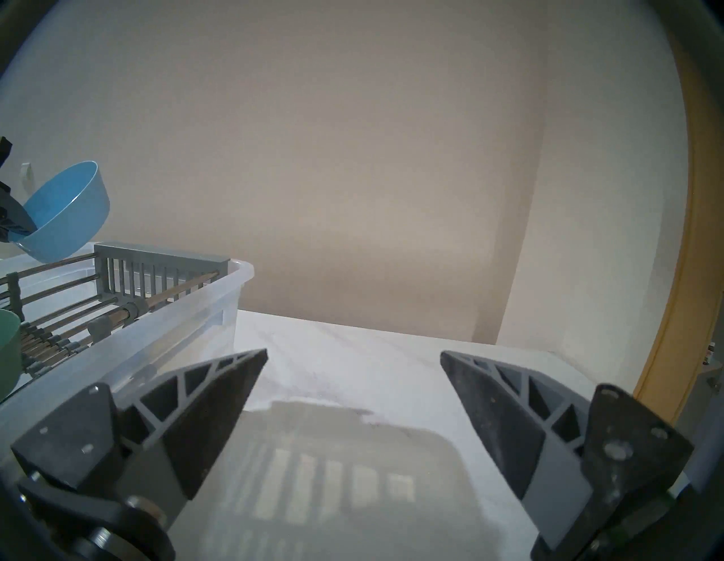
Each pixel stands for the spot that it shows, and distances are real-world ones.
distance pixel <404, 72> to pixel <268, 58>	46.2 centimeters
range to pixel <268, 58>	82.4 centimeters
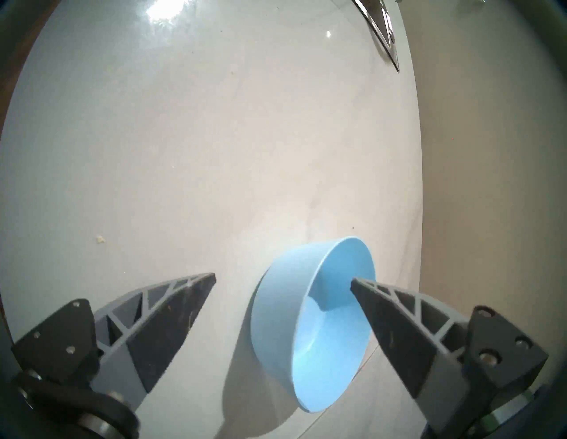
distance pixel <217, 415> to pixel <329, 9>	40.6 centimeters
range to pixel <247, 118>	13.4 centimeters
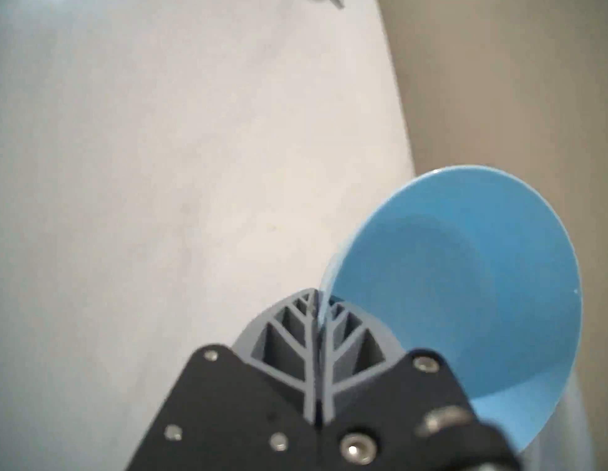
distance pixel <297, 322> to pixel <97, 47>	19.3 centimeters
range to pixel <526, 266>	16.2 centimeters
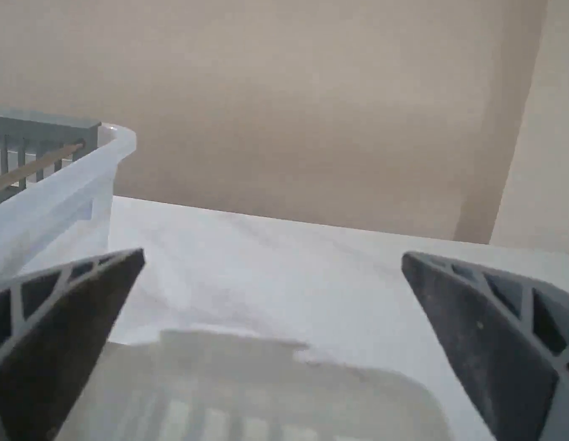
distance pixel <565, 130> to pixel <396, 378>	76.3 centimeters
range to pixel <136, 238>	66.7 centimeters
